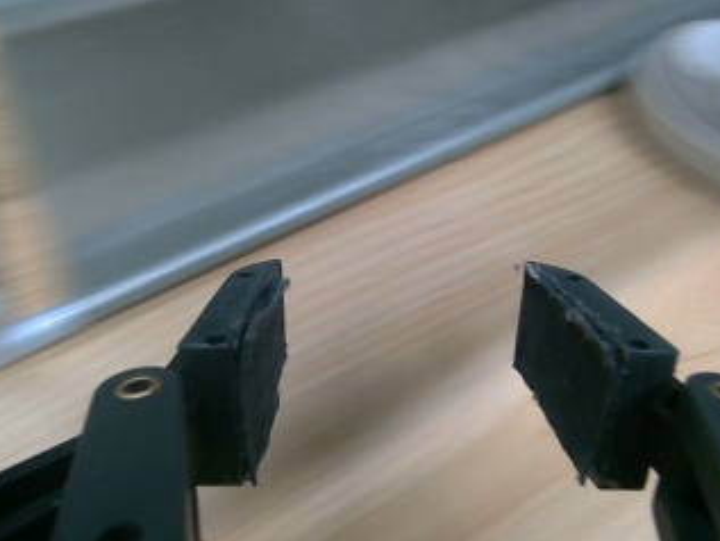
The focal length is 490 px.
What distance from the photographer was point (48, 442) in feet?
0.491

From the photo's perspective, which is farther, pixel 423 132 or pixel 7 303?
pixel 423 132

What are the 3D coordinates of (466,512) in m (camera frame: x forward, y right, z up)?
(0.139, 0.030, -0.069)

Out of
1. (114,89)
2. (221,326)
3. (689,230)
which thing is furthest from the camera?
(114,89)

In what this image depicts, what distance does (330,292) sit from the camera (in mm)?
181

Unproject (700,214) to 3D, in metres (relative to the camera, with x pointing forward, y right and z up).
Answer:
(0.203, 0.140, 0.023)

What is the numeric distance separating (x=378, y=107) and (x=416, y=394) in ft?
0.467

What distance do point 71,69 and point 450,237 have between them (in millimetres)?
218

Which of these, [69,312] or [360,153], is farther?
[360,153]

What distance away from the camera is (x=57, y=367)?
16.4cm

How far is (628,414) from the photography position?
7.2 centimetres

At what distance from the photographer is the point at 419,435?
0.497 feet

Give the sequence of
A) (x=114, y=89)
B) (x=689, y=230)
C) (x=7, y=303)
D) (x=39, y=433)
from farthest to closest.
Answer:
(x=114, y=89), (x=689, y=230), (x=7, y=303), (x=39, y=433)

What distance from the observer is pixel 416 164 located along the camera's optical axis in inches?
8.29

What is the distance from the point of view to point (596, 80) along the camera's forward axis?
0.804ft

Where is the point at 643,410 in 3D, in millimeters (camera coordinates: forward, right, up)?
(72, 41, -20)

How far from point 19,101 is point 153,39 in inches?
2.97

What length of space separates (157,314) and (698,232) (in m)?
0.211

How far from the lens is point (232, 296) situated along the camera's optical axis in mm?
88

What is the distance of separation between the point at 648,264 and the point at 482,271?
2.51 inches

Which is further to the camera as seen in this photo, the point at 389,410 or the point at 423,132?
the point at 423,132

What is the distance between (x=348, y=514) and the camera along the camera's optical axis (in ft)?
0.456

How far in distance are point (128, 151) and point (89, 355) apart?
100mm
